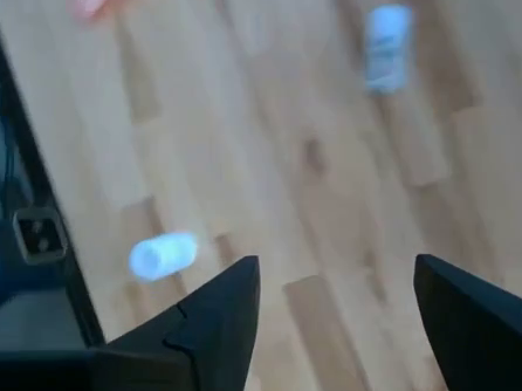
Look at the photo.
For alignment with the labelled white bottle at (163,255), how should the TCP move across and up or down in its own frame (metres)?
Left by 0.123m and down by 0.085m
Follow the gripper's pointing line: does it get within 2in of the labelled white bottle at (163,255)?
No
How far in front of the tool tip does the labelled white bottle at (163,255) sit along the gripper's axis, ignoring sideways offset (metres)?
Roughly 0.167m
